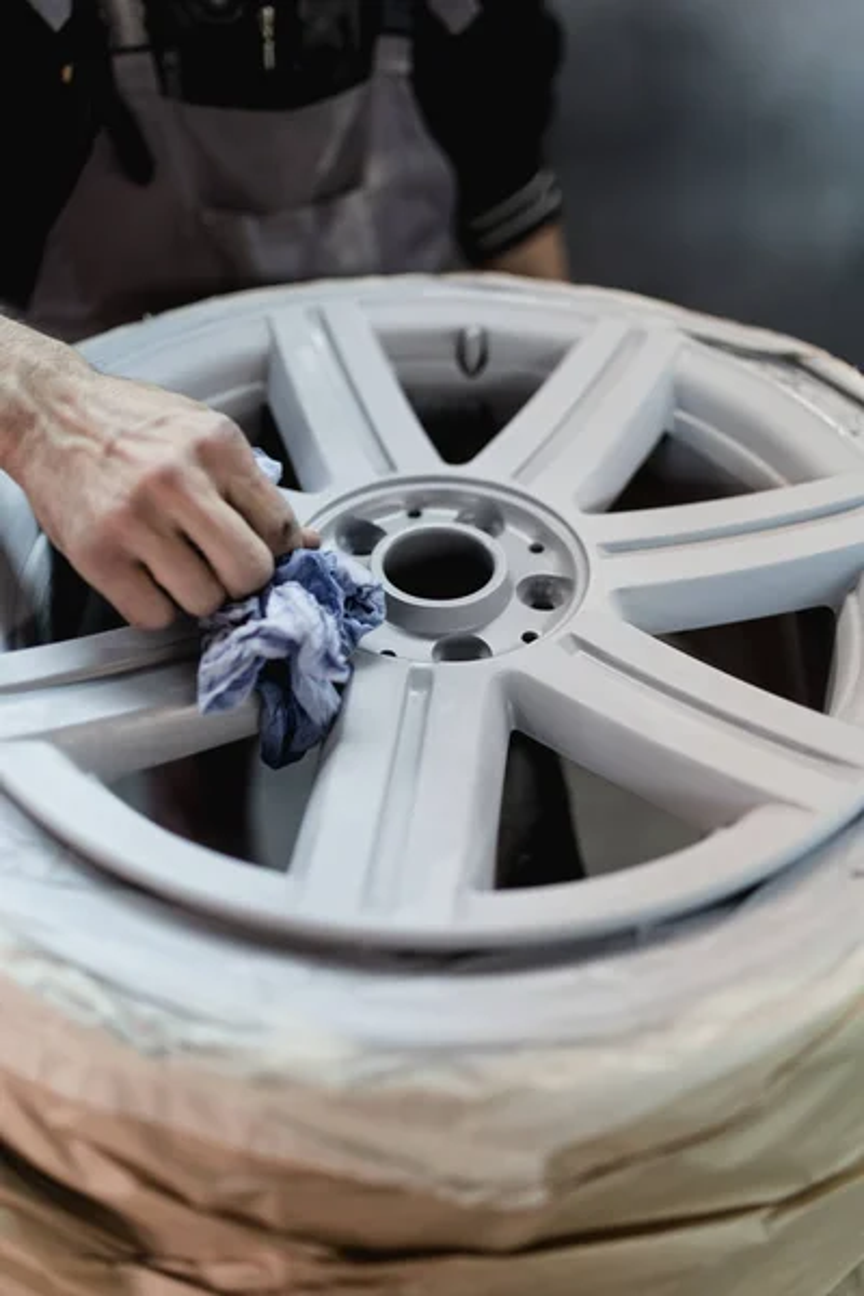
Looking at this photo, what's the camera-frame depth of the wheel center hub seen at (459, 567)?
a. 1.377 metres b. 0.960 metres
a. 1.377 metres
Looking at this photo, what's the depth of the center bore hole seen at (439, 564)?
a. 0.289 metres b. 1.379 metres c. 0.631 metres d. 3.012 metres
b. 1.379 metres
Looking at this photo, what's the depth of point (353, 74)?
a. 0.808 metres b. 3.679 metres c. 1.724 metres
c. 1.724 metres
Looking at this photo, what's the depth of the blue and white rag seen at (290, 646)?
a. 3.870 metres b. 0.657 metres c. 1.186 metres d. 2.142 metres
c. 1.186 metres
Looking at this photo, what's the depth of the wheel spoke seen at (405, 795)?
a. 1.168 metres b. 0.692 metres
a. 1.168 metres
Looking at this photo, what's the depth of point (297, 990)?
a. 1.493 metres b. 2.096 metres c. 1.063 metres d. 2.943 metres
c. 1.063 metres
